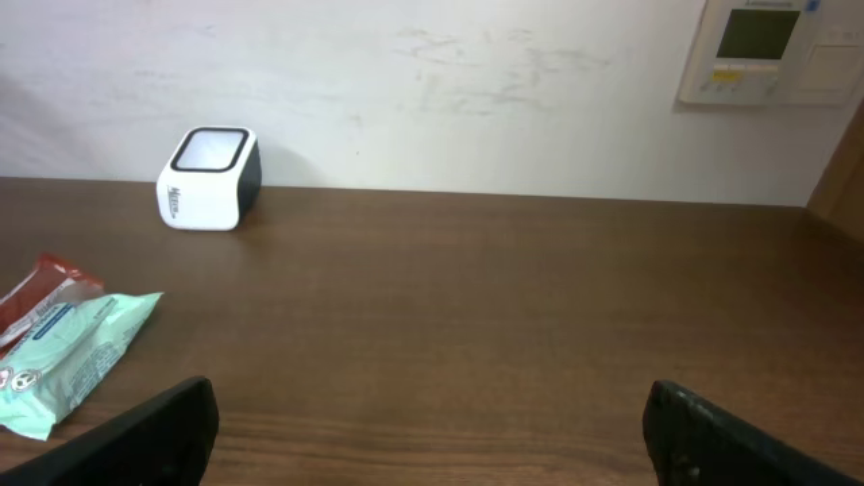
Looking at the gripper, is the small pale green plastic packet at [61, 359] off to its left or its right?
A) left
B) right

A

How far forward along the gripper's pointing direction does the small pale green plastic packet at [61, 359] sit relative to the gripper's fingertips?
A) 14.5 centimetres
B) 30.0 centimetres

A

